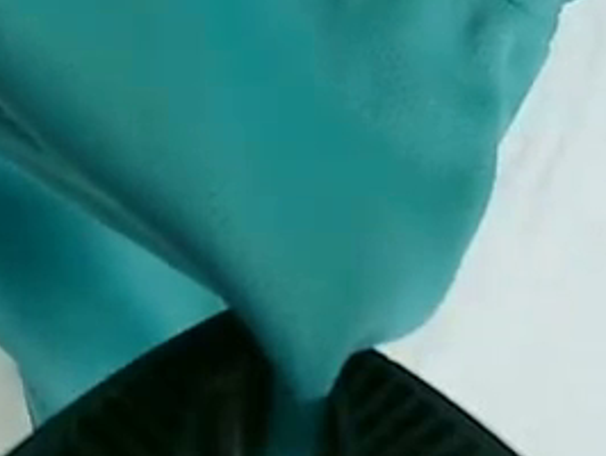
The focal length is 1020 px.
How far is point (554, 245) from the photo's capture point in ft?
0.648

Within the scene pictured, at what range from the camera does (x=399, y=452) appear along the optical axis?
109 mm

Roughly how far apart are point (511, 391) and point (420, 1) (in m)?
0.082

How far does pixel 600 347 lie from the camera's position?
205 mm

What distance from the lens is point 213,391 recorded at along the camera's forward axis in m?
0.119

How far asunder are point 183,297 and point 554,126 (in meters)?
0.076

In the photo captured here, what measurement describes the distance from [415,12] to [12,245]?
7.6cm

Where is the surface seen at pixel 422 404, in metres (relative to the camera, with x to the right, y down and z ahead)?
(0.014, 0.020, 0.117)

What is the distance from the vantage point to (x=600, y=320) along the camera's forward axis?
204mm

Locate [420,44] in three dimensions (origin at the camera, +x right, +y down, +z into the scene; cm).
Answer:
(1.9, -3.0, 16.9)

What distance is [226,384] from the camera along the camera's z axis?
0.122 metres

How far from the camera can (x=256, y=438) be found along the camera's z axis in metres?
0.131

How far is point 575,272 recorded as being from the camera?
20.0 centimetres

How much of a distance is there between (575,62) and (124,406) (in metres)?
0.114

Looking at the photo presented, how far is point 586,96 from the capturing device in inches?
7.49

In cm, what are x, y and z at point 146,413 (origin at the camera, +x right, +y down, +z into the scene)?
(-1.7, 2.0, 11.3)
